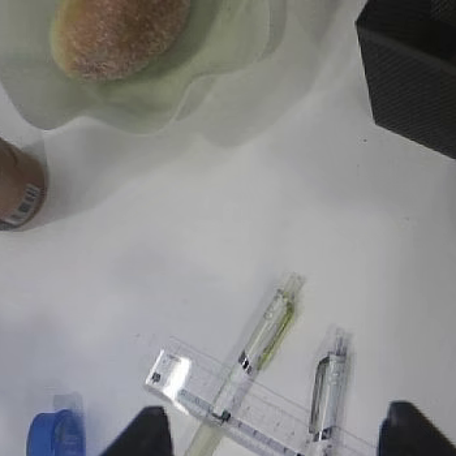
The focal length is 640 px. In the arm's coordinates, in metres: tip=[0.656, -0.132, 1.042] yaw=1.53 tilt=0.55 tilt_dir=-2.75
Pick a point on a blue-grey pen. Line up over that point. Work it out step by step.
Blue-grey pen: pixel (327, 400)
Going straight down, the gripper lands at: (372, 362)
Offset right in the image ≈ -0.025 m
Offset up in the image ≈ -0.021 m
Image right, in the arm's axes = (cos(yaw), sin(yaw)) = (cos(1.53), sin(1.53)) = (0.041, 0.999)
Image up, in the arm's axes = (-sin(yaw), cos(yaw)) = (-0.999, 0.041)
Move = offset right · image right + offset up · image up = -0.025 · (0.041, 0.999) + (-0.021) · (-0.999, 0.041) = (0.020, -0.026) m
Goal = tip + move = (0.656, -0.132) + (0.020, -0.026) = (0.676, -0.158) m
Length of the move = √(0.020² + (-0.026)²) = 0.033 m
Lined up before moving (within 0.02 m)? 0.033 ≥ 0.02, so no
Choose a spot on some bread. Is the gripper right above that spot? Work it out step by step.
Bread: pixel (104, 39)
Going straight down, the gripper lands at: (372, 362)
Offset right in the image ≈ -0.154 m
Offset up in the image ≈ 0.194 m
Image right, in the arm's axes = (cos(yaw), sin(yaw)) = (cos(1.53), sin(1.53)) = (0.041, 0.999)
Image up, in the arm's axes = (-sin(yaw), cos(yaw)) = (-0.999, 0.041)
Move = offset right · image right + offset up · image up = -0.154 · (0.041, 0.999) + 0.194 · (-0.999, 0.041) = (-0.200, -0.146) m
Goal = tip + move = (0.656, -0.132) + (-0.200, -0.146) = (0.456, -0.278) m
Length of the move = √((-0.200)² + (-0.146)²) = 0.248 m
Lined up (within 0.02 m)? 0.248 ≥ 0.02, so no
